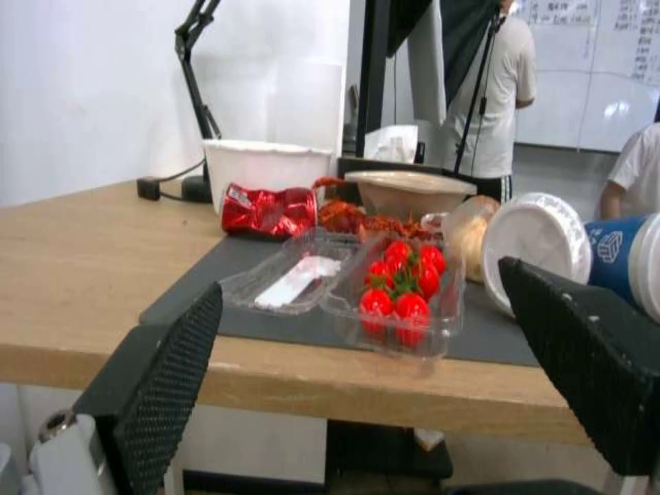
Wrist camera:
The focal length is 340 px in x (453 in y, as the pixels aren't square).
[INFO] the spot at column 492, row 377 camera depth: 0.221 meters
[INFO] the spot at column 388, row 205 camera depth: 0.499 meters
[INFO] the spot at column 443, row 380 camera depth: 0.215 meters
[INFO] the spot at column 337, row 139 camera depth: 0.768 meters
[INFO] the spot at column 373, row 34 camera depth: 0.865 meters
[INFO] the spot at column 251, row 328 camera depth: 0.242 meters
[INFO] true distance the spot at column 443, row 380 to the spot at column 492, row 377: 0.035 meters
